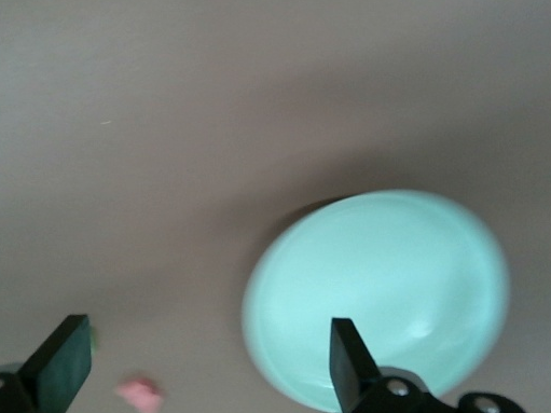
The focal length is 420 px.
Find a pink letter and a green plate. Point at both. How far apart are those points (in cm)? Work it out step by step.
Pink letter: pixel (140, 396), depth ~ 36.2 cm
Green plate: pixel (379, 288), depth ~ 33.8 cm
Difference across the image ~ 22.4 cm
Depth difference = 36.2 - 33.8 = 2.4 cm
Total distance = sqrt(difference across the image**2 + depth difference**2) = sqrt(22.4**2 + 2.4**2) = 22.5 cm
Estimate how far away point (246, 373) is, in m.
0.362
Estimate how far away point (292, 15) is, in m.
0.287
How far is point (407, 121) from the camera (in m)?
0.307
